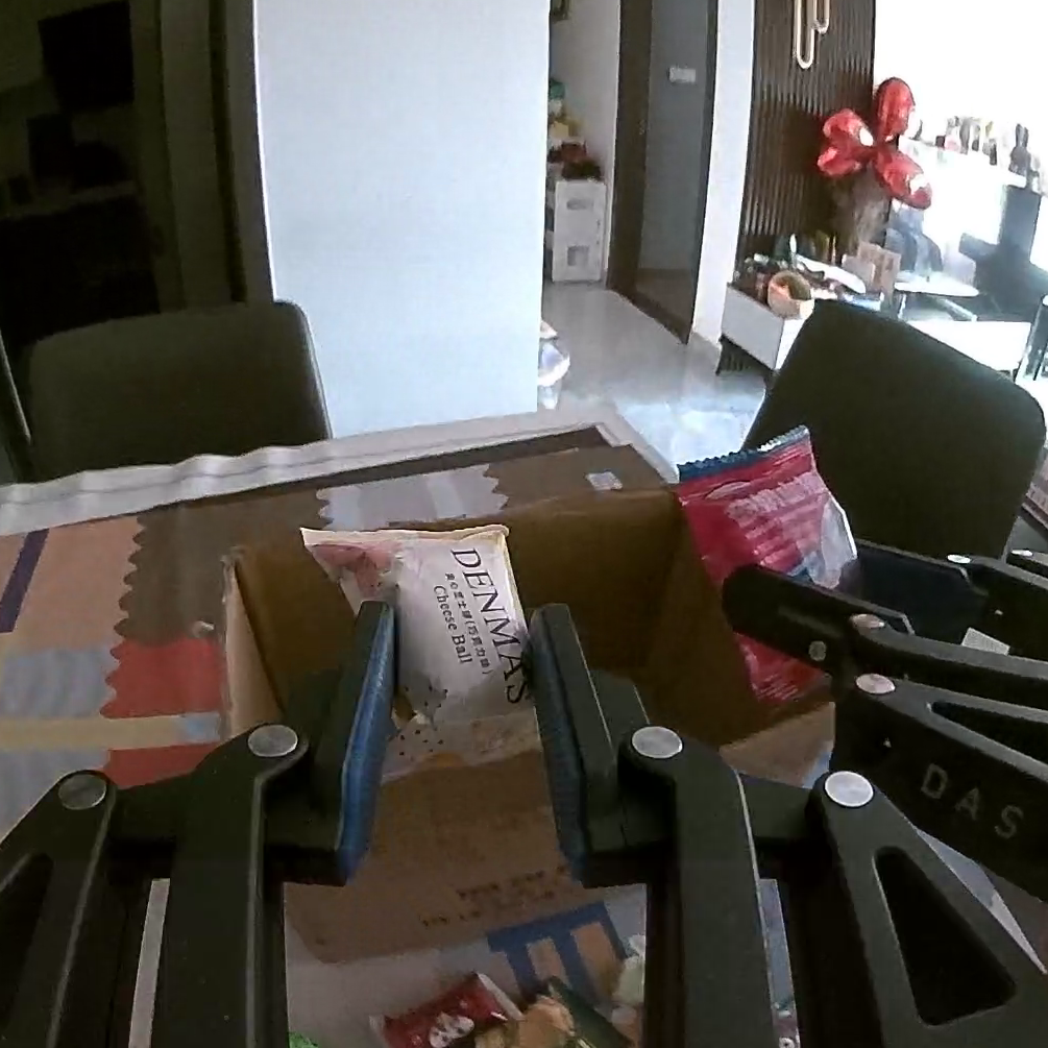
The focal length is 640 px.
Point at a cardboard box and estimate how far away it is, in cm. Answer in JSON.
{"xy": [461, 859], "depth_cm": 17.4}
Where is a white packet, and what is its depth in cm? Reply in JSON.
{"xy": [449, 586], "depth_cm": 12.4}
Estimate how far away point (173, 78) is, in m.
1.140
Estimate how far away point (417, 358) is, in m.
1.433
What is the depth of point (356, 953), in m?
0.225
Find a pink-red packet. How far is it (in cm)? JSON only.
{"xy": [757, 506], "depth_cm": 15.8}
